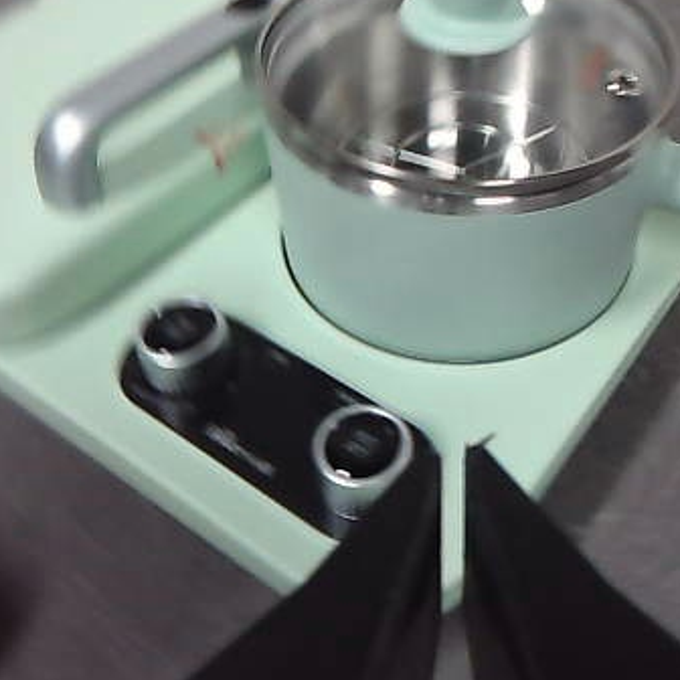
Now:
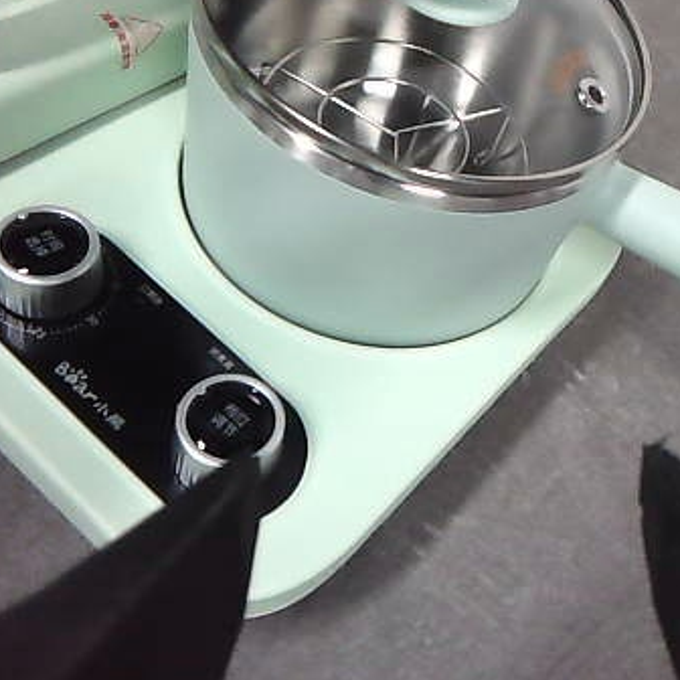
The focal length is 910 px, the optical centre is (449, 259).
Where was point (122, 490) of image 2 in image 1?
[285, 529]
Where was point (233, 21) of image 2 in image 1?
[302, 111]
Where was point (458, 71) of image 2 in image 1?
[508, 103]
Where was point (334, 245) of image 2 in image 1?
[422, 272]
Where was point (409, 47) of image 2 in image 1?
[459, 93]
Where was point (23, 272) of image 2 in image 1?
[166, 357]
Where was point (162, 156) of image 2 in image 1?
[266, 240]
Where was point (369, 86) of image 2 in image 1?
[434, 134]
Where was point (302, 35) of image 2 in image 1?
[364, 108]
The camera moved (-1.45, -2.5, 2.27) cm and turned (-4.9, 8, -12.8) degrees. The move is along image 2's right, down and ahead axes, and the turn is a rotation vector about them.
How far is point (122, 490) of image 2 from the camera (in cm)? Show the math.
In image 1: (285, 529)
Lens distortion: small
With the camera's turn undone = (285, 529) rotated by (4.9, -8, 12.8) degrees = (106, 398)
Shift in y = 398 − 490 = -92 px
Pixels from centre = 398 − 259 = 139 px
Depth = (focal length × move down − pixels from centre × move ahead) ÷ shift = (910 × (-2.5) − 139 × 2.27) ÷ (-92) = (-2275 − 315.53) ÷ (-92) = -2590.53 ÷ (-92) = 28.2 cm
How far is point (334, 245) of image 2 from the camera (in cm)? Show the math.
In image 1: (422, 272)
Lens distortion: small
With the camera's turn undone = (422, 272) rotated by (4.9, -8, 12.8) degrees = (301, 173)
Shift in y = 173 − 245 = -72 px
Pixels from centre = 173 − 259 = -86 px
Depth = (focal length × move down − pixels from centre × move ahead) ÷ shift = (910 × (-2.5) − (-86) × 2.27) ÷ (-72) = (-2275 − (-195.22)) ÷ (-72) = -2079.78 ÷ (-72) = 28.9 cm
